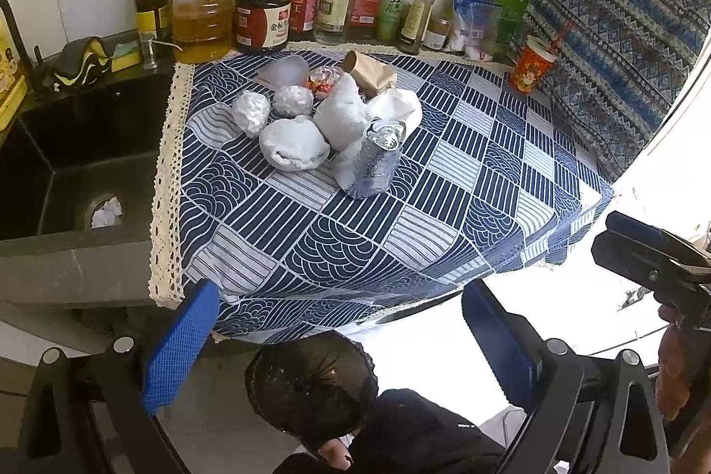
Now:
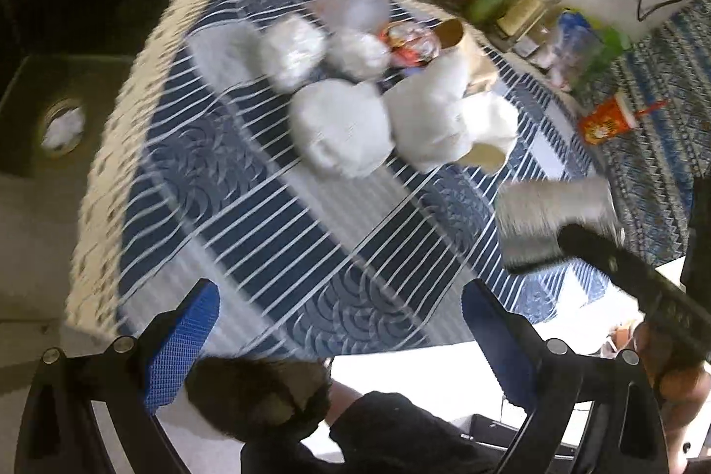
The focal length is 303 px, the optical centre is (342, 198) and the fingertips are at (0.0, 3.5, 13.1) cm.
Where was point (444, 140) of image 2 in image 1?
[355, 129]
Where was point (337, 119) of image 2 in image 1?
[284, 138]
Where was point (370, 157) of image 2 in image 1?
[312, 153]
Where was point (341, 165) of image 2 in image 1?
[294, 162]
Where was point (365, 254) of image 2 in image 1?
[327, 211]
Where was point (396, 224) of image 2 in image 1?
[345, 190]
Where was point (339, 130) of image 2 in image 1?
[288, 144]
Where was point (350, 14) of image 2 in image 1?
[280, 77]
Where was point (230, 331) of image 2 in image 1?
[253, 270]
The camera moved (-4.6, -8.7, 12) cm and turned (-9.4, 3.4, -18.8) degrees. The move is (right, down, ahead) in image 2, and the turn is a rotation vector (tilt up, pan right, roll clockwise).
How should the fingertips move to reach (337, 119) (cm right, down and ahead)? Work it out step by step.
In image 1: (284, 138)
Lens distortion: small
Without the rotation = (284, 138) rotated by (9.4, -3.4, 18.8) degrees = (294, 64)
Disparity in y = 64 − 119 = -55 px
Pixels from centre = 64 − 198 = -134 px
Depth = (focal length × move down − pixels from centre × move ahead) ÷ disparity = (303 × (-8.7) − (-134) × 12) ÷ (-55) = (-2636.1 − (-1608)) ÷ (-55) = -1028.1 ÷ (-55) = 18.7 cm
Right of the camera = (x − centre x) × depth ÷ focal length = (337 − 342) × 18.7 ÷ 303 = -0.3 cm
Down from the camera = (y − centre y) × depth ÷ focal length = (119 − 198) × 18.7 ÷ 303 = -4.9 cm
Offset = (right, down, depth) − fingertips = (-0.3, -4.9, 18.7) − (0.0, 3.5, 13.1) = (-0.3, -8.4, 5.6) cm
If I closed now, would that point be between the fingertips? no
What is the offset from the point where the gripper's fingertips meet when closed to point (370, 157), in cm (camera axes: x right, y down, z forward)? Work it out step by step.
In image 1: (312, 153)
Lens distortion: small
Without the rotation = (312, 153) rotated by (9.4, -3.4, 18.8) degrees = (318, 90)
Disparity in y = 90 − 157 = -67 px
Pixels from centre = 90 − 198 = -108 px
Depth = (focal length × move down − pixels from centre × move ahead) ÷ disparity = (303 × (-8.7) − (-108) × 12) ÷ (-67) = (-2636.1 − (-1296)) ÷ (-67) = -1340.1 ÷ (-67) = 20.0 cm
Right of the camera = (x − centre x) × depth ÷ focal length = (370 − 342) × 20.0 ÷ 303 = 1.8 cm
Down from the camera = (y − centre y) × depth ÷ focal length = (157 − 198) × 20.0 ÷ 303 = -2.7 cm
Offset = (right, down, depth) − fingertips = (1.8, -2.7, 20.0) − (0.0, 3.5, 13.1) = (1.8, -6.2, 6.9) cm
If I closed now, would that point be between the fingertips? no
